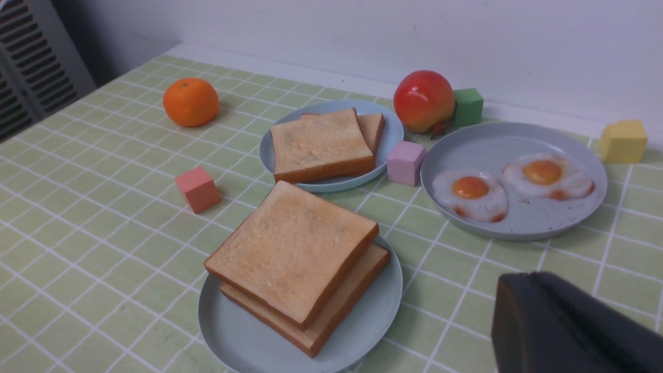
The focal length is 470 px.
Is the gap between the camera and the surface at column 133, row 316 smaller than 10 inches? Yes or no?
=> no
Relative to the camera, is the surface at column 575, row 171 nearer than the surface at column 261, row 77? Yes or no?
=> yes
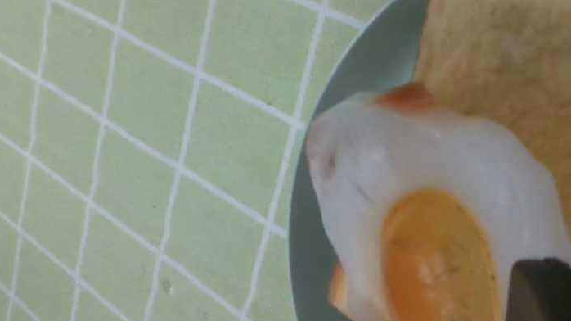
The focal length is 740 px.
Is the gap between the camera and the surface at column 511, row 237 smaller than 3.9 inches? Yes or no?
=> no
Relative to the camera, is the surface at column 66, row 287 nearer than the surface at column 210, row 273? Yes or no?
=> no
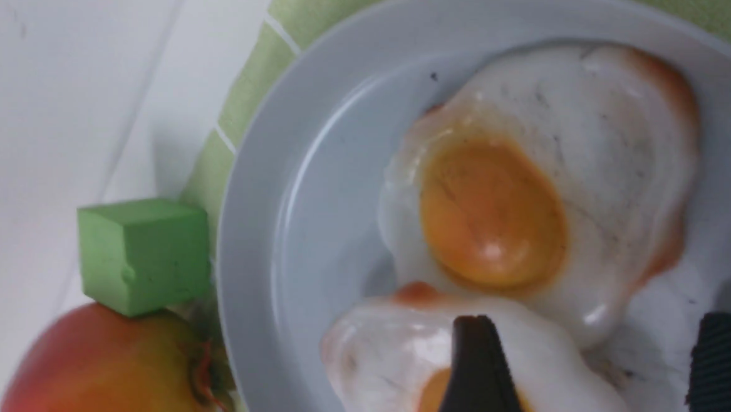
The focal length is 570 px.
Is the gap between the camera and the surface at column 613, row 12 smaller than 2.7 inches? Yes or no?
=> no
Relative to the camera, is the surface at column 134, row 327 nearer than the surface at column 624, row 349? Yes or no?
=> no
